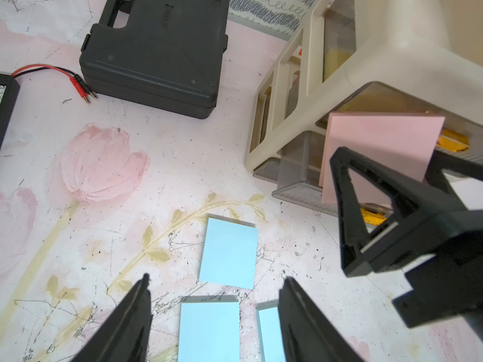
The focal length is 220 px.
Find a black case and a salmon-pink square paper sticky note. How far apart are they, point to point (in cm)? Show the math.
Black case: at (152, 63), depth ≈ 30.4 cm
Salmon-pink square paper sticky note: at (396, 139), depth ≈ 17.5 cm
Gap across the image ≈ 25.3 cm
Depth gap = 30.4 - 17.5 = 12.9 cm
Total distance = sqrt(gap across the image^2 + depth gap^2) = sqrt(25.3^2 + 12.9^2) = 28.4 cm
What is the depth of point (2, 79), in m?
0.29
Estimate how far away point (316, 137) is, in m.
0.23
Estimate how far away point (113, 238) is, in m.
0.29
